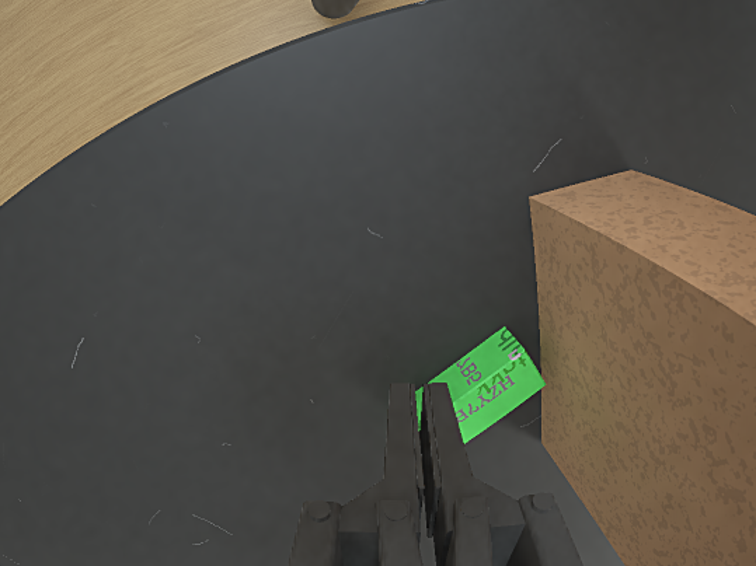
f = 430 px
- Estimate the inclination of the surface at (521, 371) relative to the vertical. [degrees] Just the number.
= 90
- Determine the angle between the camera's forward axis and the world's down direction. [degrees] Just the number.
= 27
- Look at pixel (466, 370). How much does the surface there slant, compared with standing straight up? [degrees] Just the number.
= 0
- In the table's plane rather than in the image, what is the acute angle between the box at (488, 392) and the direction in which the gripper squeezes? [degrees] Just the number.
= 36
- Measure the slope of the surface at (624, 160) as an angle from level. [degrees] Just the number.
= 0
